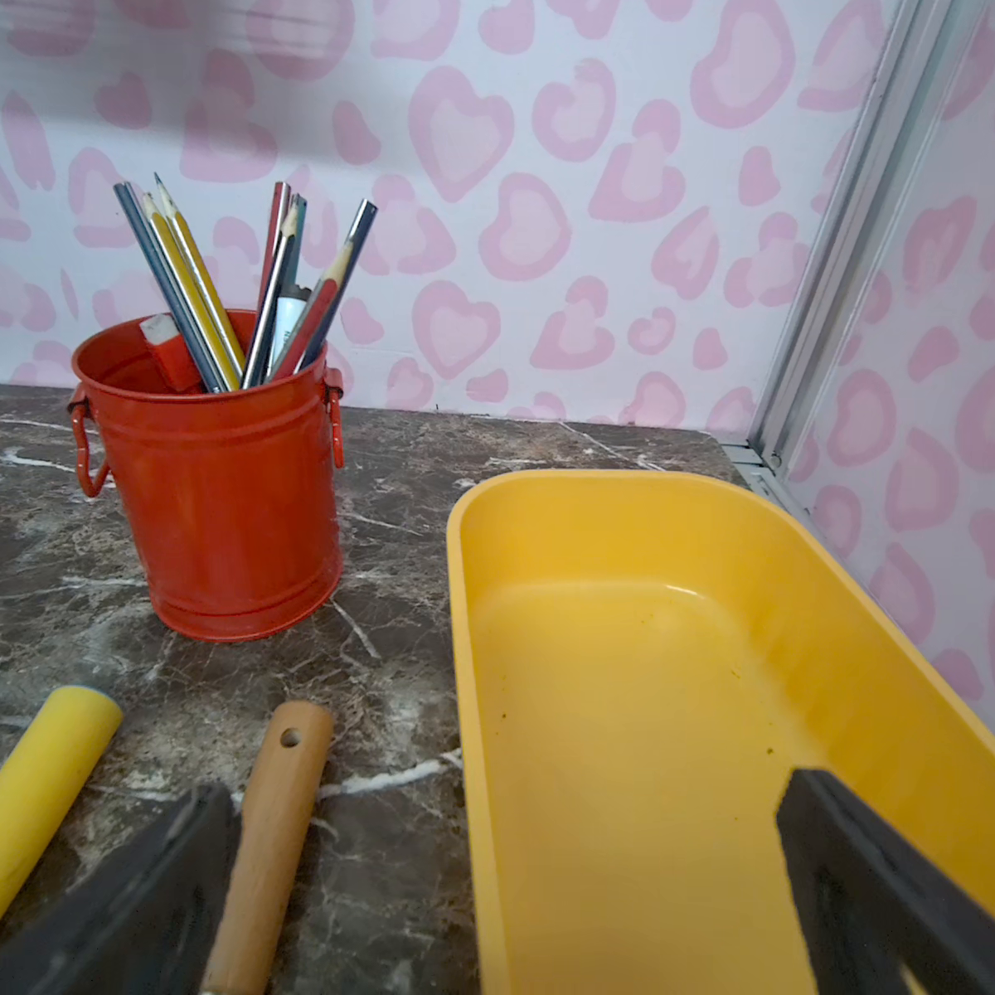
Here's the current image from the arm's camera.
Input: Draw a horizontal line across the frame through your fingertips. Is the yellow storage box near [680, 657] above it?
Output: yes
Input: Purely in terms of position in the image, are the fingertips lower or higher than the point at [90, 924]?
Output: higher
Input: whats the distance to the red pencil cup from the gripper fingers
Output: 17.4 centimetres
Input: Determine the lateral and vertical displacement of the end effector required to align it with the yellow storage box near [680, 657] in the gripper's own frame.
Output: 8.5 centimetres right, 10.0 centimetres down
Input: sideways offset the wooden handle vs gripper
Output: 7.4 centimetres left
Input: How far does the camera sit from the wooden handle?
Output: 18.1 centimetres
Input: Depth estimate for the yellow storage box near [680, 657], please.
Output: 27.4 centimetres
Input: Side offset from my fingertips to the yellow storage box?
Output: 8.5 centimetres right
